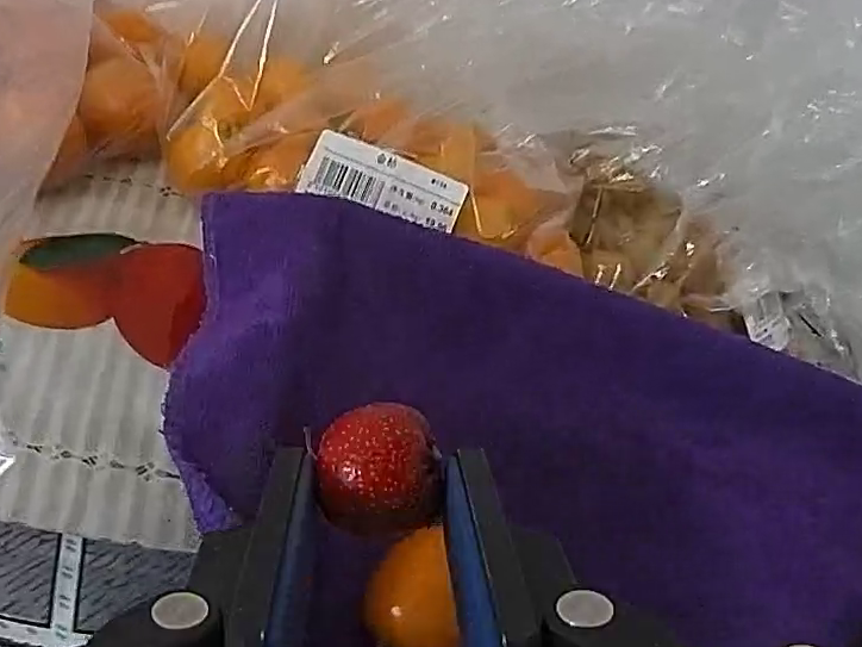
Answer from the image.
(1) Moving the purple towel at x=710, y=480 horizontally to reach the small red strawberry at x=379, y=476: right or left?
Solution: left
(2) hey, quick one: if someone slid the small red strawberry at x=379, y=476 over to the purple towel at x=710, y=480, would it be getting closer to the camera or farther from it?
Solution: farther
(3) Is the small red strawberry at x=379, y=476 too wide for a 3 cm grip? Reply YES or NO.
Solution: NO
